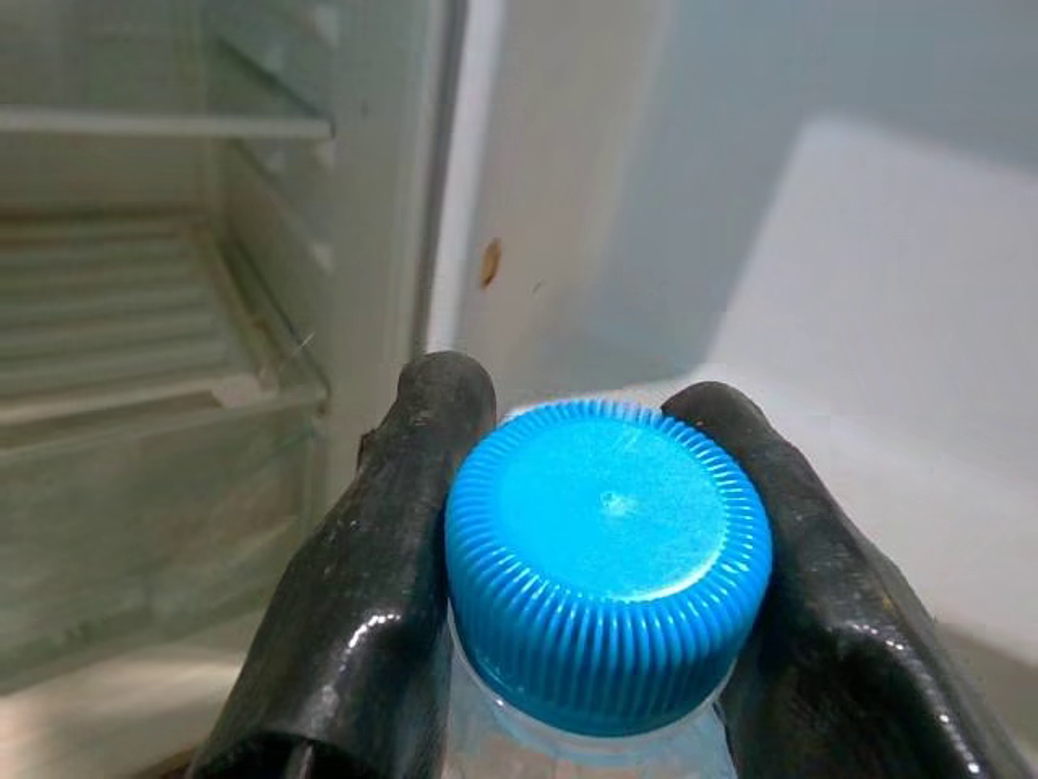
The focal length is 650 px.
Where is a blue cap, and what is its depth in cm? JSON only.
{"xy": [610, 552], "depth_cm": 6.2}
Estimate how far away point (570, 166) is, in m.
0.211
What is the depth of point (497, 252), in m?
0.200
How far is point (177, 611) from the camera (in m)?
0.506
